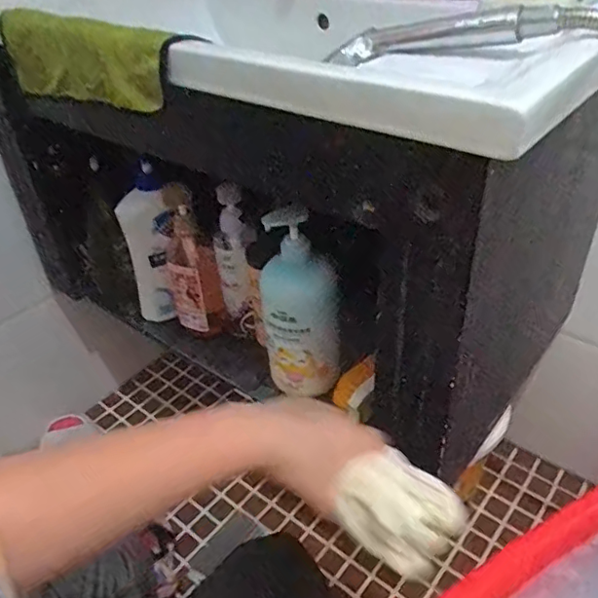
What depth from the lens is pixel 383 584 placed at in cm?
91.1

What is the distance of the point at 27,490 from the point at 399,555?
0.939 ft

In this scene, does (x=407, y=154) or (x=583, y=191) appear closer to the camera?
(x=407, y=154)

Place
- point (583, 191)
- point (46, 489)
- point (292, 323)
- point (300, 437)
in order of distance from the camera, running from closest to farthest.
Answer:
point (46, 489), point (300, 437), point (292, 323), point (583, 191)

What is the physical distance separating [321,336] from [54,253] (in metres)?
0.54

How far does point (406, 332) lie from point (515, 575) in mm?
332

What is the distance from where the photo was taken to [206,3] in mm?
1027

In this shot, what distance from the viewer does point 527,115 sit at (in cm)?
32.3

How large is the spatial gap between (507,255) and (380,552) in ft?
1.54

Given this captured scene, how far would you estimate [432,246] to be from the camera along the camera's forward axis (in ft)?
2.28

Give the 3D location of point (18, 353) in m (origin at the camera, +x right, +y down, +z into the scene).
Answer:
(-0.564, 0.109, 1.149)

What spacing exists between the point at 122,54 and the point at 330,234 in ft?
0.93

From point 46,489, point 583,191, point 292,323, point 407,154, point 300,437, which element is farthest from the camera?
point 583,191

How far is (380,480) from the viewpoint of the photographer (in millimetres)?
474

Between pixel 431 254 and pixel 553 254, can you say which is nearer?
pixel 431 254

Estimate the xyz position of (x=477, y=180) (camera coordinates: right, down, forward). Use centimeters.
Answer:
(21.1, -13.9, 67.3)

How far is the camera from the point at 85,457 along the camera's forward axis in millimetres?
372

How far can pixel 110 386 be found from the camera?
4.319ft

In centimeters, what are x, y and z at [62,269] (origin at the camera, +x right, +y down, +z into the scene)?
(-42.4, -5.3, 102.5)

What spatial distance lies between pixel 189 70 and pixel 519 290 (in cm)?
52.4

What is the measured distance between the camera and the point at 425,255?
0.70 meters

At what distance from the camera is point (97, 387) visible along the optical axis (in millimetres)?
1302

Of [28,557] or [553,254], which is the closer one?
[28,557]
